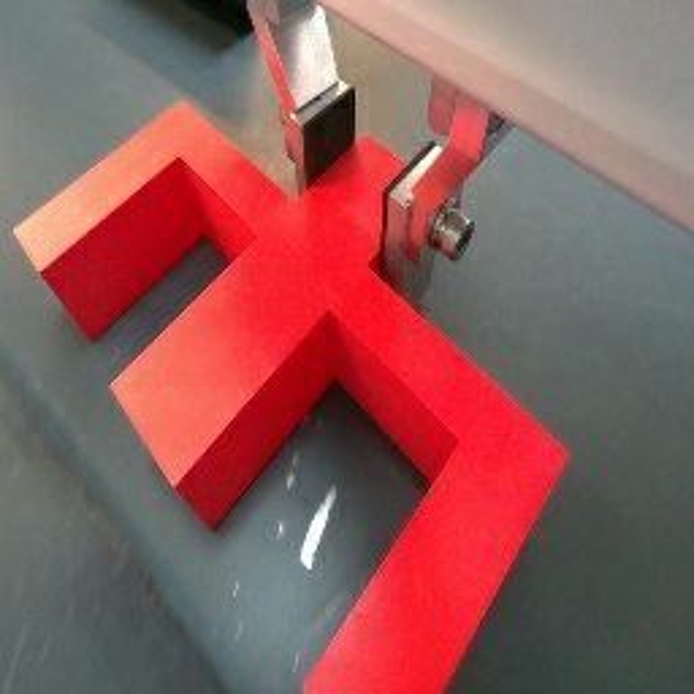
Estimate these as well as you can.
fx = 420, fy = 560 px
[INFO] farther-by the surface at (286, 112) vs the surface at (597, 670): 3cm.
[INFO] front-most of the surface at (345, 581), the surface at (123, 272): The surface at (345, 581).
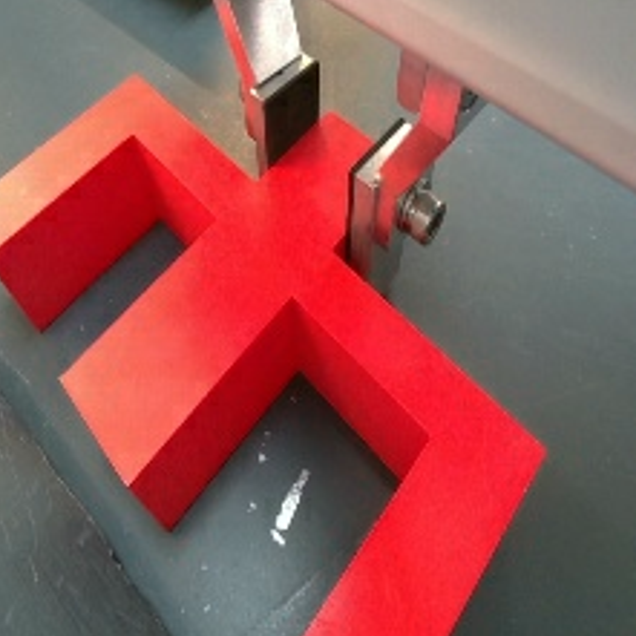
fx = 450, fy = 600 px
[INFO] farther-by the surface at (24, 38) vs the surface at (467, 30): 16cm.
[INFO] front-most of the surface at (21, 389), the surface at (67, 122): The surface at (21, 389).
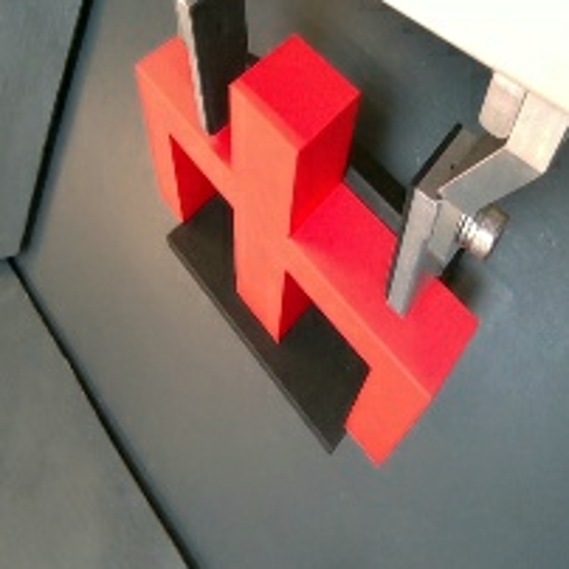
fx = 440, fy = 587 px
[INFO] farther-by the surface at (128, 381) vs the surface at (533, 390): 13cm.
[INFO] front-most of the surface at (328, 474), the surface at (125, 147): The surface at (328, 474).
